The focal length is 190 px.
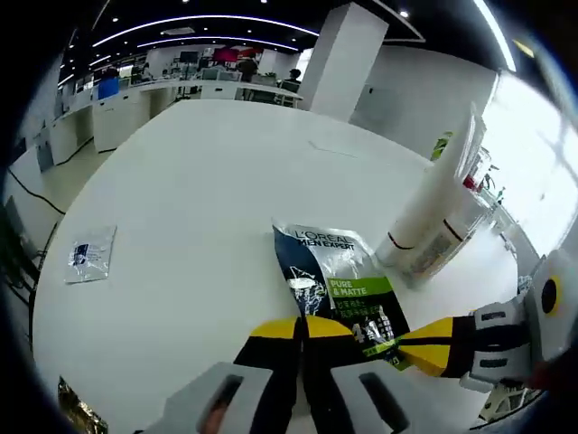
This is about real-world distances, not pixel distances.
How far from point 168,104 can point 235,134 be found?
3237mm

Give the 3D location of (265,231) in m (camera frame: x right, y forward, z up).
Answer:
(-0.031, 0.183, -0.003)

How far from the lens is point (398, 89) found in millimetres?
1978

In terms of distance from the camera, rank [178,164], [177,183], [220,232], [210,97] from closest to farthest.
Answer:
[220,232]
[177,183]
[178,164]
[210,97]

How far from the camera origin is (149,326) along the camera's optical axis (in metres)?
0.087

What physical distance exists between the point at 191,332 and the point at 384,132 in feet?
10.084

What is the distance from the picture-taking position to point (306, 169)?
308mm

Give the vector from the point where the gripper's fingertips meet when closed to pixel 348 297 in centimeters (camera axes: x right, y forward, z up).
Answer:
(4.1, 1.0, -0.2)

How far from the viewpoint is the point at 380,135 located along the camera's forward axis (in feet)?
8.093

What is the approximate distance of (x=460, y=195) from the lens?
0.401 ft

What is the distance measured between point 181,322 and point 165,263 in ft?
0.170

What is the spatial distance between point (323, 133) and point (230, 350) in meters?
0.605

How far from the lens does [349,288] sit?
0.461 ft

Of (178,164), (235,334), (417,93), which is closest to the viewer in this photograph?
(235,334)

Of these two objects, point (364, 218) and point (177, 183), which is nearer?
point (177, 183)

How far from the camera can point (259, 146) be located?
0.334 metres

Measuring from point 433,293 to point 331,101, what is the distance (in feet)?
8.741

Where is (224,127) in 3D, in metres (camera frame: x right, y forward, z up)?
(-0.171, 0.379, 0.237)

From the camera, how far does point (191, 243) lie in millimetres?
147

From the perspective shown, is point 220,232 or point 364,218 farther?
point 364,218

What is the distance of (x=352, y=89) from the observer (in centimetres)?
202.6

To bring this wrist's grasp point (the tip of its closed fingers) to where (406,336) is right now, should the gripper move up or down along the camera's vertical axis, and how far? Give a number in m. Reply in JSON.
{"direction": "down", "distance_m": 0.035}

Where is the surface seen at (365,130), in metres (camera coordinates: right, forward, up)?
(0.402, 0.975, 0.577)

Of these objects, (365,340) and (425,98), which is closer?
(365,340)

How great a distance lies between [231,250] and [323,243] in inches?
3.16

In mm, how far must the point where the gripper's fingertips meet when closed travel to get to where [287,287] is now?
20

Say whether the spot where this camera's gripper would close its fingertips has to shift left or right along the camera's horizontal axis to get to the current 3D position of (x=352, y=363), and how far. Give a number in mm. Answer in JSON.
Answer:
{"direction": "right", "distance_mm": 25}
